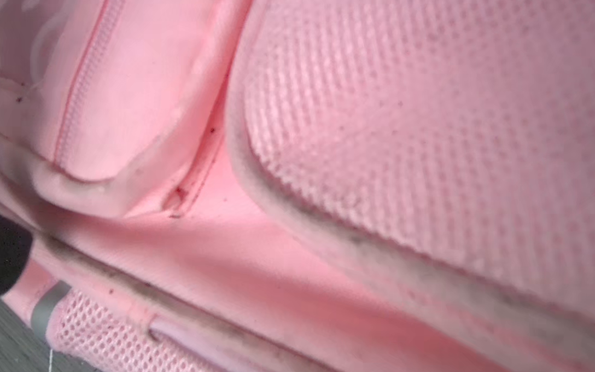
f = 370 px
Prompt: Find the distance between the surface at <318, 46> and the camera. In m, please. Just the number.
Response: 0.067

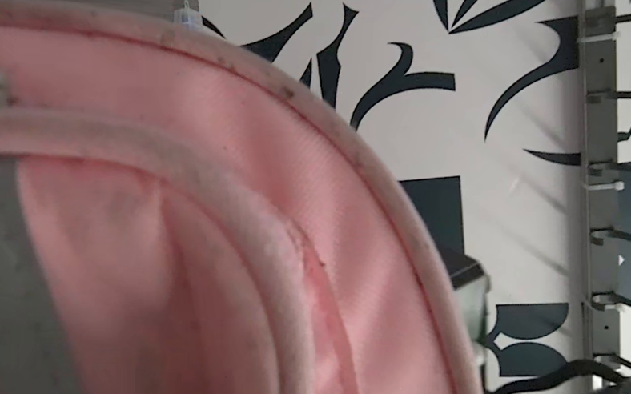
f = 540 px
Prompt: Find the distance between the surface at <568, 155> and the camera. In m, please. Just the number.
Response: 0.674

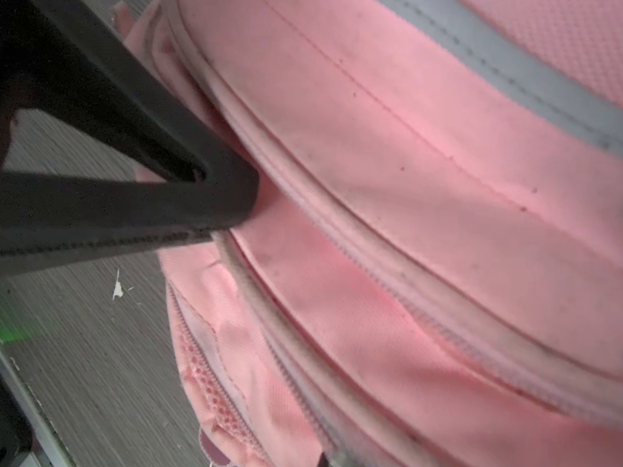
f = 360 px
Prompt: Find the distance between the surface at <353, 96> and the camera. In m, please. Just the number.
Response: 0.089

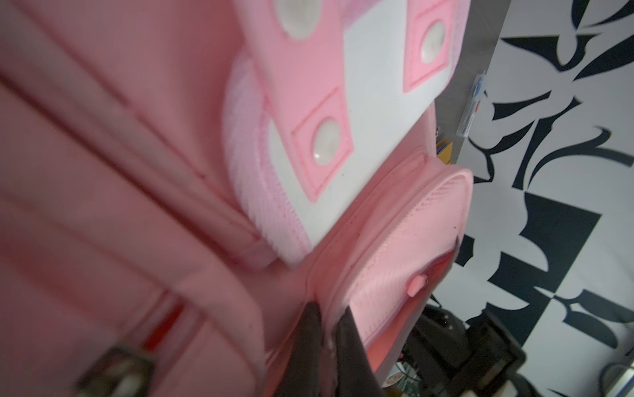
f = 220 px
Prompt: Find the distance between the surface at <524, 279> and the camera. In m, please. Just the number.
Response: 0.587

